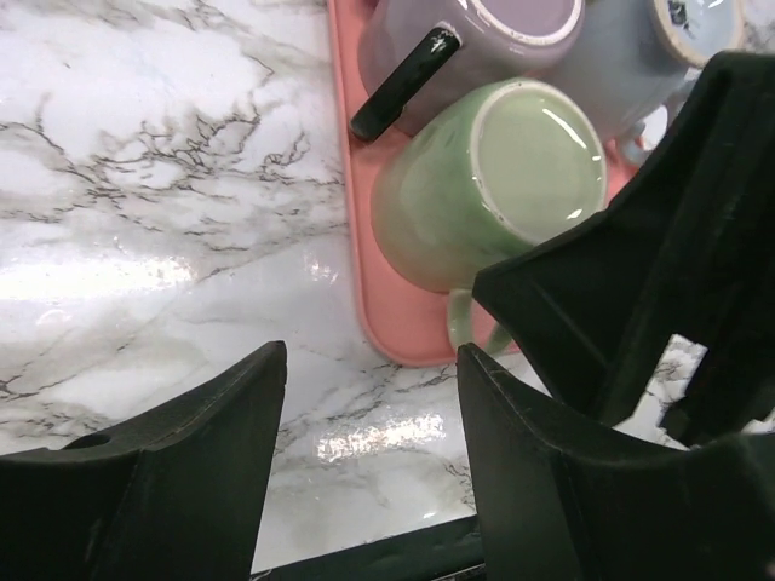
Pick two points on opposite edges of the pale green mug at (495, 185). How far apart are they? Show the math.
Actual span ≈ 11.4 cm
Opposite edges: (404, 277), (575, 106)
Apparent span = √((575 - 404)² + (277 - 106)²) = 242 px
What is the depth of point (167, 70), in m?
0.228
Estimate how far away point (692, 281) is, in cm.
10.4
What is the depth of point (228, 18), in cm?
24.1
